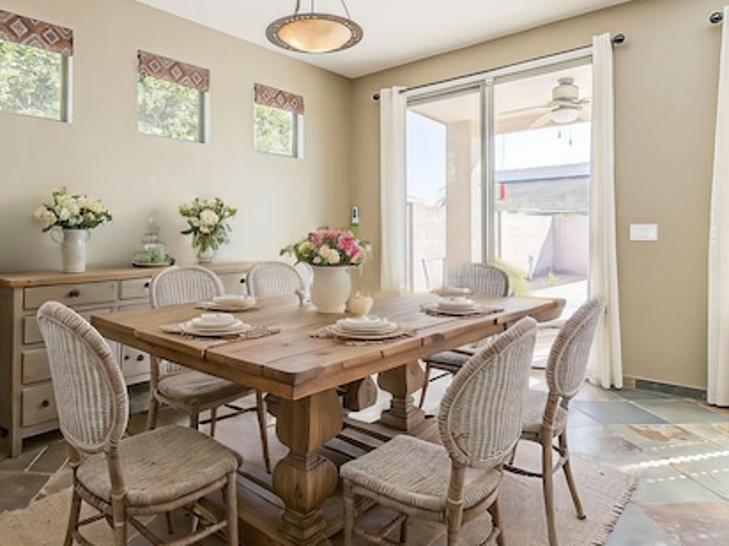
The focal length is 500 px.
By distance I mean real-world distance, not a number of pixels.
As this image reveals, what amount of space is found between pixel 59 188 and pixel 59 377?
83.2 inches

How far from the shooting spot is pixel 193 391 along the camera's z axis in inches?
86.5

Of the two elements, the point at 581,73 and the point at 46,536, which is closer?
the point at 46,536

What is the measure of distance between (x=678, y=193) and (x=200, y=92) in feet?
12.0

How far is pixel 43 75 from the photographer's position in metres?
2.98

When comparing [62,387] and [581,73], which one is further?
[581,73]

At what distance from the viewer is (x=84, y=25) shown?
3.10 meters

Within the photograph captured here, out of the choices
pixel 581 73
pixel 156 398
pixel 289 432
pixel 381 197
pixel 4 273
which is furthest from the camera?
pixel 381 197

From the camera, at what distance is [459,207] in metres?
4.84

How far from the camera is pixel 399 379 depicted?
2599 mm

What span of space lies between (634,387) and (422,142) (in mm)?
2806

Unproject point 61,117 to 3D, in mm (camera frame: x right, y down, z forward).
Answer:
(-2012, -1034, 3084)

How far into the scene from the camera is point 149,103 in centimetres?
355

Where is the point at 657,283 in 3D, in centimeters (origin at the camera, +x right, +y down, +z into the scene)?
(209, 6, 379)

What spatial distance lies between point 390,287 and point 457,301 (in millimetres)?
2704

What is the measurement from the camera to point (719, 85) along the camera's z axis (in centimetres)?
339

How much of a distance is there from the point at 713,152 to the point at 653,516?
2470 millimetres

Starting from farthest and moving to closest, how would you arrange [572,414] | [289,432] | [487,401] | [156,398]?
1. [572,414]
2. [156,398]
3. [289,432]
4. [487,401]

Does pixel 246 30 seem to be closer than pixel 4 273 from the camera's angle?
No

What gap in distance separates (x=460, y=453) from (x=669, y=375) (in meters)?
3.06

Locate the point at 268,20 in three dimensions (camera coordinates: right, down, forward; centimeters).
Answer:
(-77, -202, 378)

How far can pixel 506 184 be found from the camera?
176 inches

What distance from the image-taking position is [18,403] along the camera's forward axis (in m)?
2.54
